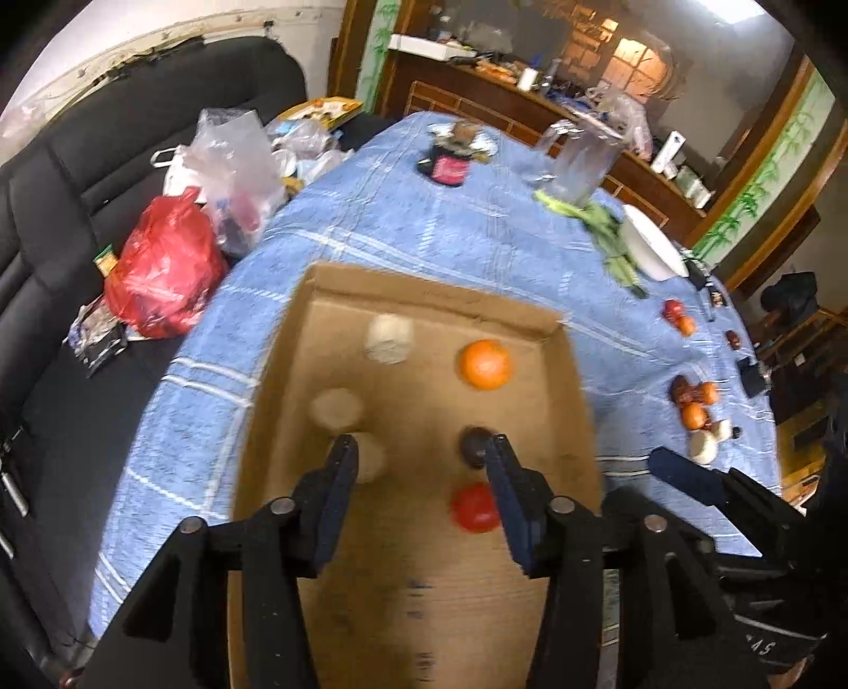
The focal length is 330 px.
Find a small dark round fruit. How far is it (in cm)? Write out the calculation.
Position in the image: (472, 441)
Edge pixels: (468, 465), (478, 426)
Apparent span = sqrt((478 - 468)**2 + (465 - 426)**2) = 40 px
Actual span ~ 2.5 cm
Depth = focal length * actual span / apparent span = 330 * 2.5 / 40 = 20.6 cm
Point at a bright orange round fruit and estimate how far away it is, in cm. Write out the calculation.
Position in the image: (484, 362)
Edge pixels: (460, 373), (510, 357)
Apparent span = sqrt((510 - 460)**2 + (373 - 357)**2) = 52 px
Actual span ~ 3.6 cm
Depth = focal length * actual span / apparent span = 330 * 3.6 / 52 = 22.8 cm
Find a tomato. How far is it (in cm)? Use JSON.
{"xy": [472, 505], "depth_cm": 16.3}
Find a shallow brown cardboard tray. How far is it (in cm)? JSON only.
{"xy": [416, 599], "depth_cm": 14.6}
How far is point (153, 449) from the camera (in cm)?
14.3
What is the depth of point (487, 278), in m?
0.302
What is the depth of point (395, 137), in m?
0.414
